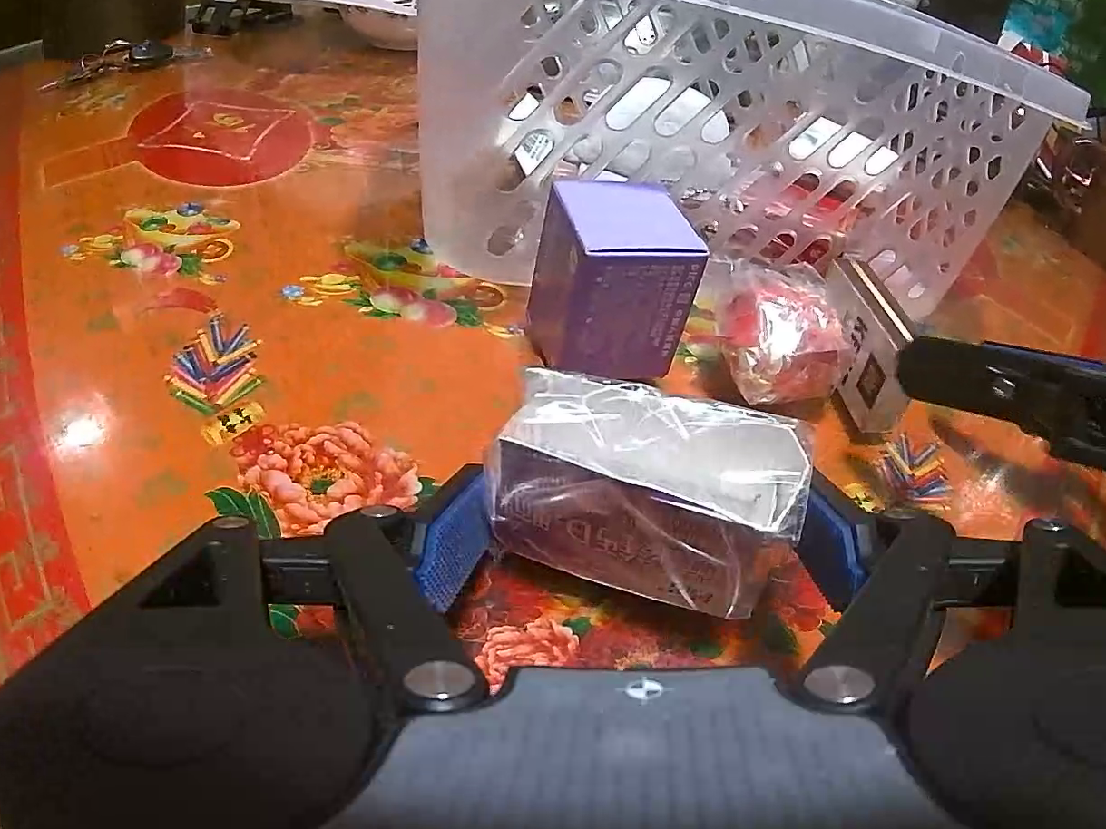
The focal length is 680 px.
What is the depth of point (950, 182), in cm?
25.2
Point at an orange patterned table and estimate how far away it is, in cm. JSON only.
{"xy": [139, 273], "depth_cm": 21.0}
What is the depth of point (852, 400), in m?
0.220
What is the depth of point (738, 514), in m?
0.121
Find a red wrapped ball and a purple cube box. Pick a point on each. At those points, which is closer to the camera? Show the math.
Red wrapped ball: at (778, 339), depth ≈ 20.9 cm
Purple cube box: at (615, 285), depth ≈ 18.9 cm
Compare the depths: 18.9 < 20.9
Closer: purple cube box
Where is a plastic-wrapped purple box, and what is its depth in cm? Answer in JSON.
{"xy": [652, 499], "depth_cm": 12.4}
